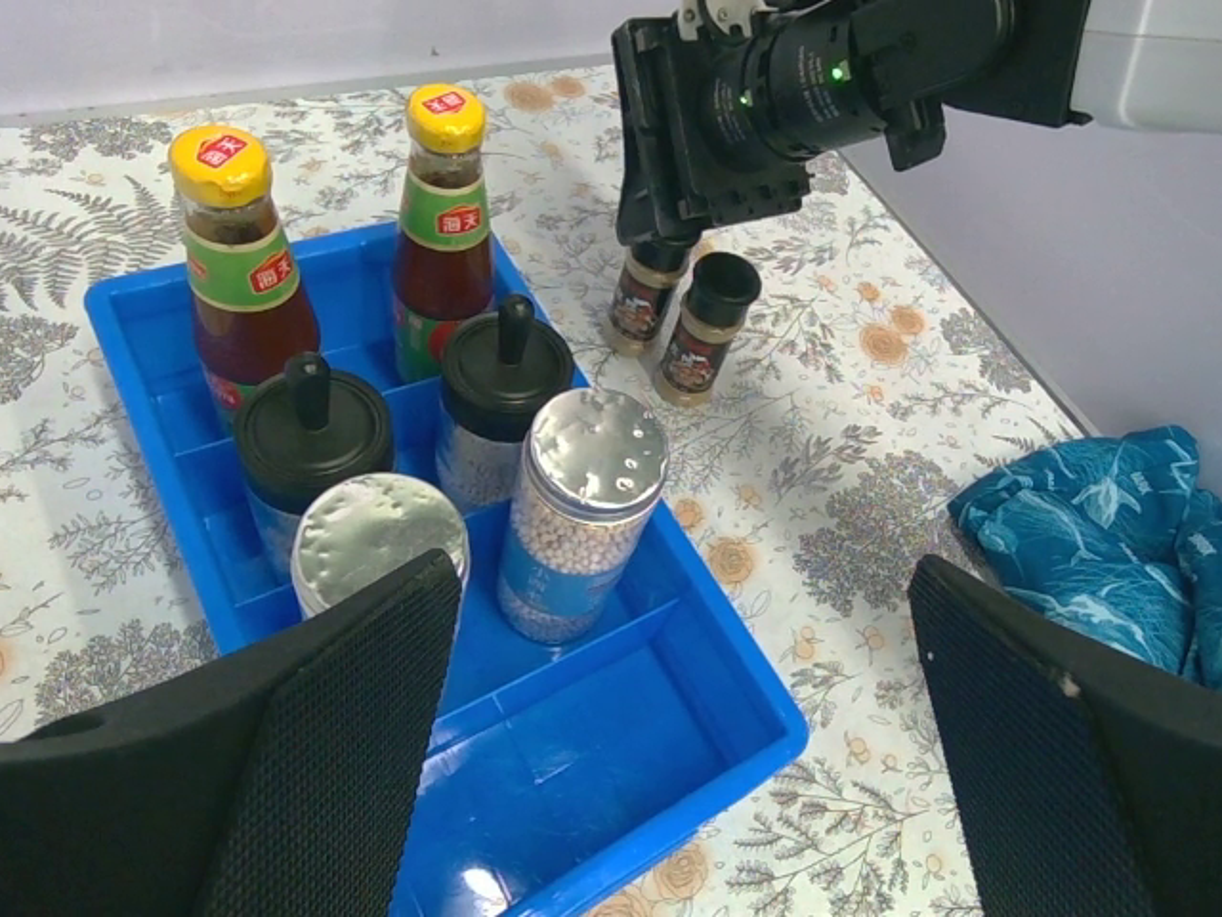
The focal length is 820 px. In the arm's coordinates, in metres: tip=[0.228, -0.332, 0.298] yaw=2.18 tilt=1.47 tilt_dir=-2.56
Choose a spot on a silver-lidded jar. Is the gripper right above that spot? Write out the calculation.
Silver-lidded jar: at (596, 440)
Where the gripper would land: (514, 841)
Gap right in the picture ≈ 0.000 m
Gap up in the picture ≈ 0.123 m
Picture right, in the arm's axes = (cos(yaw), sin(yaw)) = (cos(2.18), sin(2.18)) = (-0.572, 0.820)
Picture up, in the arm's axes = (-sin(yaw), cos(yaw)) = (-0.820, -0.572)
Move = gap right × picture right + gap up × picture up = 0.000 × (-0.572, 0.820) + 0.123 × (-0.820, -0.572) = (-0.101, -0.070) m
Goal = tip + move = (0.228, -0.332) + (-0.101, -0.070) = (0.127, -0.402) m
Length of the move = √((-0.101)² + (-0.070)²) = 0.123 m
Lined up (within 0.02 m)? 0.123 ≥ 0.02, so no
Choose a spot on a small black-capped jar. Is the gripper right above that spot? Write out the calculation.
Small black-capped jar: at (316, 419)
Where the gripper would land: (514, 841)
Gap right in the picture ≈ -0.109 m
Gap up in the picture ≈ 0.132 m
Picture right, in the arm's axes = (cos(yaw), sin(yaw)) = (cos(2.18), sin(2.18)) = (-0.572, 0.820)
Picture up, in the arm's axes = (-sin(yaw), cos(yaw)) = (-0.820, -0.572)
Move = gap right × picture right + gap up × picture up = -0.109 × (-0.572, 0.820) + 0.132 × (-0.820, -0.572) = (-0.046, -0.165) m
Goal = tip + move = (0.228, -0.332) + (-0.046, -0.165) = (0.182, -0.497) m
Length of the move = √((-0.046)² + (-0.165)²) = 0.171 m
Lined up (within 0.02 m)? 0.171 ≥ 0.02, so no
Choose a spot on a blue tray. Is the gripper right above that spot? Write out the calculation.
Blue tray: at (608, 736)
Where the gripper would land: (514, 841)
Gap right in the picture ≈ 0.041 m
Gap up in the picture ≈ 0.052 m
Picture right, in the arm's axes = (cos(yaw), sin(yaw)) = (cos(2.18), sin(2.18)) = (-0.572, 0.820)
Picture up, in the arm's axes = (-sin(yaw), cos(yaw)) = (-0.820, -0.572)
Move = gap right × picture right + gap up × picture up = 0.041 × (-0.572, 0.820) + 0.052 × (-0.820, -0.572) = (-0.066, 0.004) m
Goal = tip + move = (0.228, -0.332) + (-0.066, 0.004) = (0.162, -0.328) m
Length of the move = √((-0.066)² + 0.004²) = 0.066 m
Lined up (within 0.02 m)? 0.066 ≥ 0.02, so no
